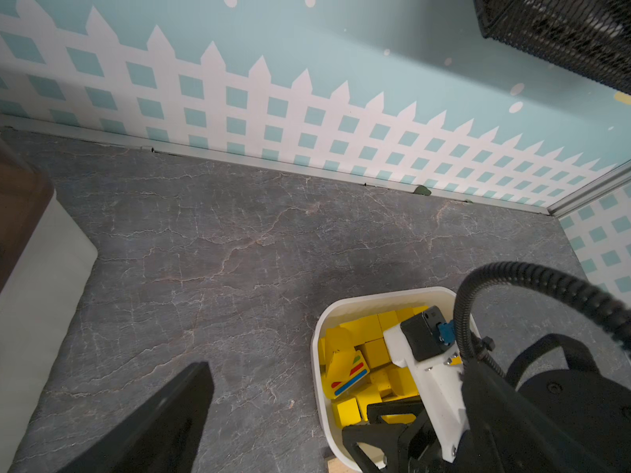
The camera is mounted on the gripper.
> How far away does the point at 540,229 sit from the point where this was shot? Round it. Use a full sentence.
The point at 540,229 lies at roughly 0.61 m from the camera.
> closest to cam between the point at 87,326 and the point at 389,129? Use a full sentence.
Weighing the point at 87,326 against the point at 389,129 for camera distance, the nearer is the point at 87,326.
> Report the depth value at the point at 164,455. Round it. Use a full sentence.
The range from the camera to the point at 164,455 is 0.08 m.
> So how far away from us is the point at 64,106 in this picture? Round it. Use a full sentence.
The point at 64,106 is at a depth of 0.40 m.
> Report the point-to-point distance between the point at 389,129 and the point at 87,326. Round it. Use a full sentence.
A string stretched from the point at 389,129 to the point at 87,326 would measure 0.49 m.
> Hey, which is nearer the camera, the point at 340,366 or the point at 300,269? Use a full sentence.
Of the point at 340,366 and the point at 300,269, the one in front from the camera's view is the point at 340,366.
> What is the direct line distance between the point at 64,106 and the point at 340,366? Round it. Use a full sentence.
The point at 64,106 and the point at 340,366 are 0.51 m apart.
